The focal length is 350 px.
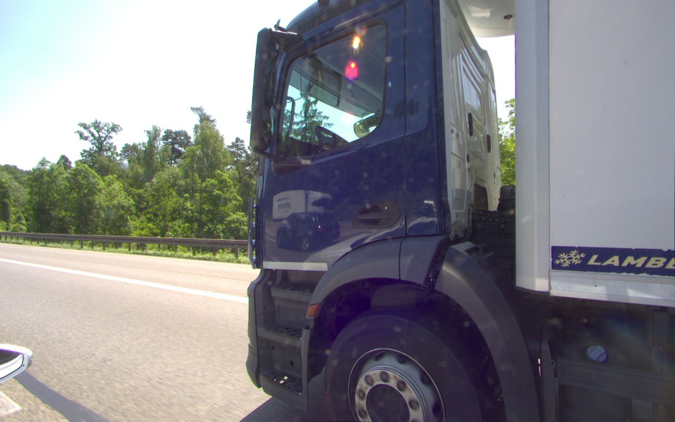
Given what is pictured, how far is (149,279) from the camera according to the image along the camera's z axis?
8.83 meters

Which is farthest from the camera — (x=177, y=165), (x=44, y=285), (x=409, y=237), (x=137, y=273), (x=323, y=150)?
(x=177, y=165)

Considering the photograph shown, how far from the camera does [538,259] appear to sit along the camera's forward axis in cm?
217

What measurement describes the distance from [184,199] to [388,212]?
41486 mm

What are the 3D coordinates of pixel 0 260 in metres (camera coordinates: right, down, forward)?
(-12.97, 1.58, 13.28)

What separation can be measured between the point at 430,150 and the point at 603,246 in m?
0.85

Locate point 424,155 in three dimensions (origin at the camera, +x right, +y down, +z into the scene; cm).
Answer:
(47, -32, 185)

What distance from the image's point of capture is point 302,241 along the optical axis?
230 cm

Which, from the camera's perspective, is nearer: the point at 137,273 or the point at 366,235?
the point at 366,235

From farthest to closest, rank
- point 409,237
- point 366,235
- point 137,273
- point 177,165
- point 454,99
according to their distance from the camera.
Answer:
point 177,165 > point 137,273 > point 366,235 > point 409,237 > point 454,99

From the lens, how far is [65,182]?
4514 centimetres

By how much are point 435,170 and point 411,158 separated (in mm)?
159

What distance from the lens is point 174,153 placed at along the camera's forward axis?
63.0 metres

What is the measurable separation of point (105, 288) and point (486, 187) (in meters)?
8.41

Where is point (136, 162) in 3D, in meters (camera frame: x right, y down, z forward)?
(-30.95, -8.09, 53.03)

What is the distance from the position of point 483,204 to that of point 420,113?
68 centimetres

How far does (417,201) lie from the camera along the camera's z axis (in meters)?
1.87

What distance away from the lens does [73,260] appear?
13257mm

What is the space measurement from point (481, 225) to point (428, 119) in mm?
649

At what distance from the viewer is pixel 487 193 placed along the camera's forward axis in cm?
216

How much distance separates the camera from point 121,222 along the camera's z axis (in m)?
37.2

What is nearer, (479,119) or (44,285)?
(479,119)
